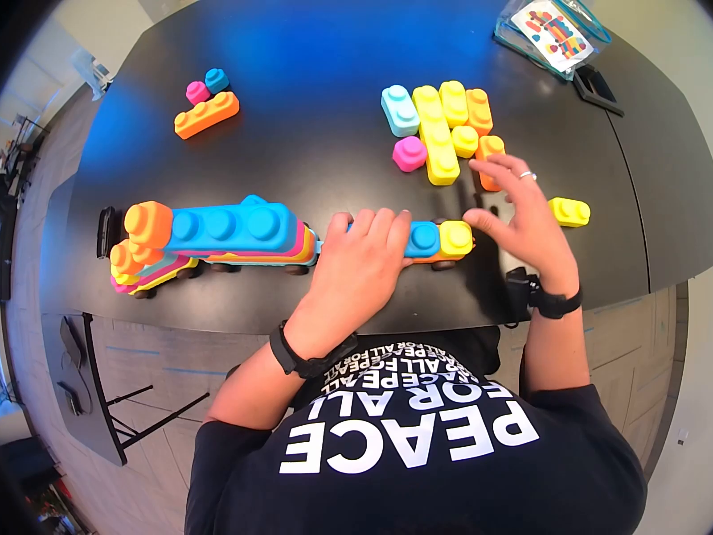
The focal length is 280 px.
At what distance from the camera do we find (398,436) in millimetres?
206

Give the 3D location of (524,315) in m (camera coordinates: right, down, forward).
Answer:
(0.259, 0.074, 0.364)

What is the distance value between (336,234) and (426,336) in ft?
0.873

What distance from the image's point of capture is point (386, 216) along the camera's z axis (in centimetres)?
30.1

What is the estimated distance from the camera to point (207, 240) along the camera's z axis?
0.804ft

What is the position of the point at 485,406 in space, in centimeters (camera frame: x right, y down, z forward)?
(12.1, 13.4, 21.7)

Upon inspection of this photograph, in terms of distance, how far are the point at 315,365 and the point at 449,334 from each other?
28.1 centimetres

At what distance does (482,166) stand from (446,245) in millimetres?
112

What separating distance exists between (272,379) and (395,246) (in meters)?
0.207

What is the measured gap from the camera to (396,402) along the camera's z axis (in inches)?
9.86

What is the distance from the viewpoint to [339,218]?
315mm

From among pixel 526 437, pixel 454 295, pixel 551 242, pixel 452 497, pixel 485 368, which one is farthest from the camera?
pixel 485 368

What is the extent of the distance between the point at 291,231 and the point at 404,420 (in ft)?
0.683

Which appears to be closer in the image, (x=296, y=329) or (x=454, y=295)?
(x=296, y=329)

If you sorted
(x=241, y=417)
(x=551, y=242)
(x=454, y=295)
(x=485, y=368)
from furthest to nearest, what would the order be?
(x=485, y=368)
(x=454, y=295)
(x=241, y=417)
(x=551, y=242)

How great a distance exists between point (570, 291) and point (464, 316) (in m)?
0.168

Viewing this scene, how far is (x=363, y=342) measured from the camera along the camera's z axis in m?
0.387

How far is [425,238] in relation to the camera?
321mm

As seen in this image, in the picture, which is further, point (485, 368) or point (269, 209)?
point (485, 368)

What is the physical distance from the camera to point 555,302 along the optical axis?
264 millimetres

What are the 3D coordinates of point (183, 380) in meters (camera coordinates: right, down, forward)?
(-0.863, 0.538, 1.067)

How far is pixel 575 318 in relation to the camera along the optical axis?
10.46 inches
